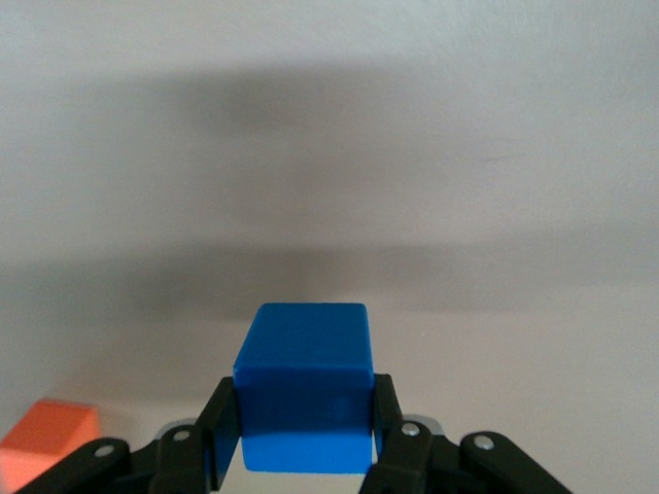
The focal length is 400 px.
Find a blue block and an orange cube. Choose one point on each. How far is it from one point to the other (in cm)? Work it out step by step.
Blue block: pixel (305, 383), depth ≈ 14.1 cm
Orange cube: pixel (46, 445), depth ≈ 30.8 cm
Difference across the image ≈ 23.7 cm
Depth difference = 30.8 − 14.1 = 16.7 cm
Straight-line distance = √(difference across the image² + depth difference²) = √(23.7² + 16.7²) = 29.0 cm
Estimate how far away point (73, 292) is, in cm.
28.3
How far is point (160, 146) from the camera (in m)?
0.23
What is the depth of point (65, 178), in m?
0.24
